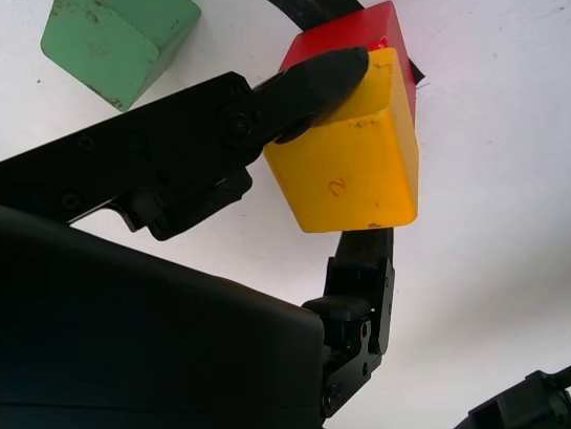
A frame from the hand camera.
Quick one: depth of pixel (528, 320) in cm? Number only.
32.6
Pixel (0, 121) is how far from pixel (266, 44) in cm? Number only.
22.8
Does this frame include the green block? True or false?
True
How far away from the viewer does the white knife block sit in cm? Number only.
No white knife block in view
